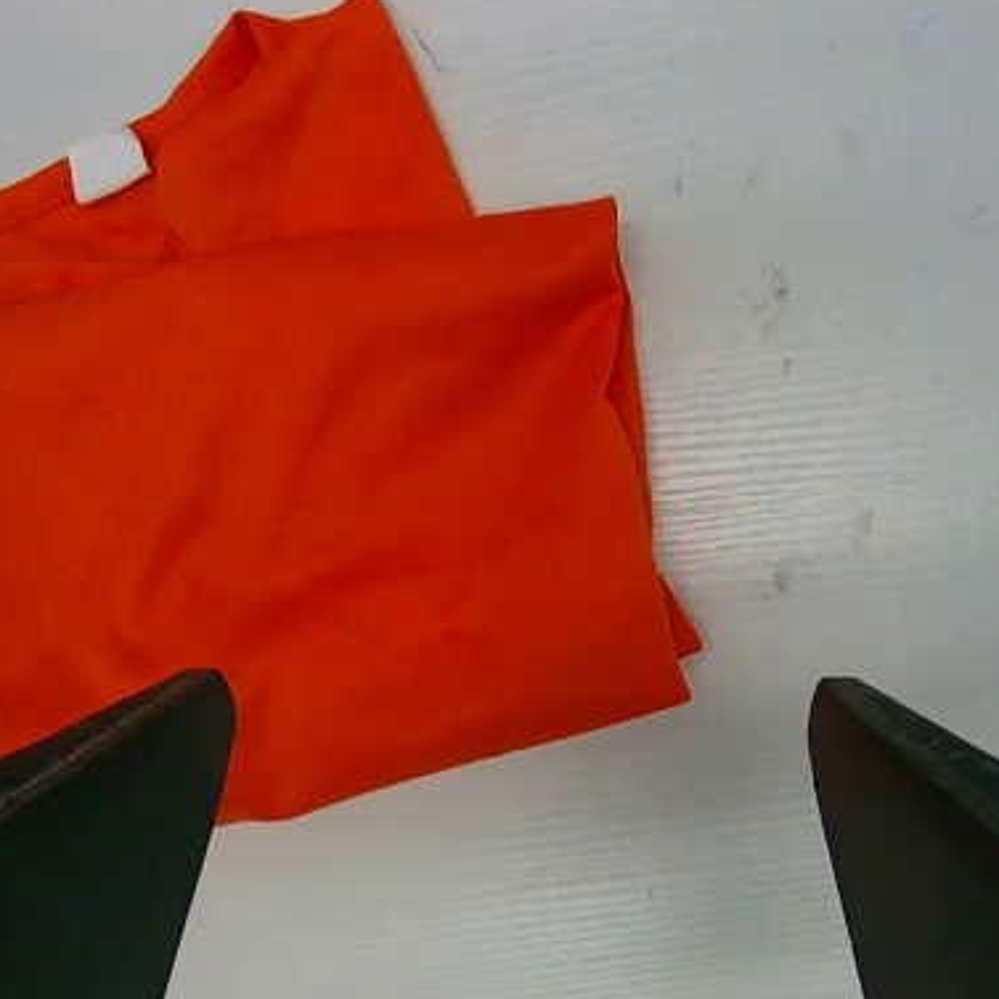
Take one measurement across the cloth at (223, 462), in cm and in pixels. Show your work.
Actual size ≈ 20.0 cm
Endpoints: (143, 182), (321, 804)
Size in the image = √((321 − 143)² + (804 − 182)²) = 647 px
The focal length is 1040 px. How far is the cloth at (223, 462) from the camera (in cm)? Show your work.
Distance = focal length × actual size / size in the image = 1040 × 20.0 / 647 = 32.1 cm
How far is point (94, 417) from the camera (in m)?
0.301
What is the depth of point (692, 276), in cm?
30.8
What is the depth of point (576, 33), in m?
0.313
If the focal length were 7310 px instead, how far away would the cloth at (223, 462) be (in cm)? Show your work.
Distance = focal length × actual size / size in the image = 7310 × 20.0 / 647 = 226.0 cm
